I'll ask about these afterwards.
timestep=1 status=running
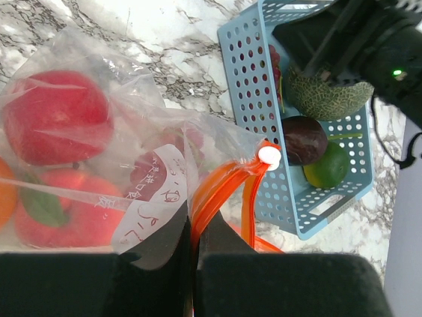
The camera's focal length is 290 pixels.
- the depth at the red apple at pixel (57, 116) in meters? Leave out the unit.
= 0.236
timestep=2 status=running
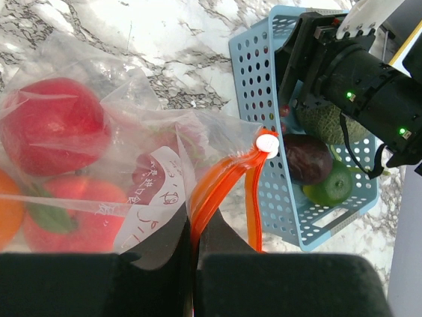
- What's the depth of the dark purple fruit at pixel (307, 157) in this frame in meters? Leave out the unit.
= 0.386
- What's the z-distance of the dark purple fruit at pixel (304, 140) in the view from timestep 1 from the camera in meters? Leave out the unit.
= 0.392
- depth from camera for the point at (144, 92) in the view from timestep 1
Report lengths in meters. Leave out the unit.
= 0.313
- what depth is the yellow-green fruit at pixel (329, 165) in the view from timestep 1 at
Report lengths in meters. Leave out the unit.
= 0.437
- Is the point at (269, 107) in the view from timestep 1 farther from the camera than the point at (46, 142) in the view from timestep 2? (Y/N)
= Y.
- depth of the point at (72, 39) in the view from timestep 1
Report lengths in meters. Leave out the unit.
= 0.278
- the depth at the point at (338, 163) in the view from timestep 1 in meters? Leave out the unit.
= 0.439
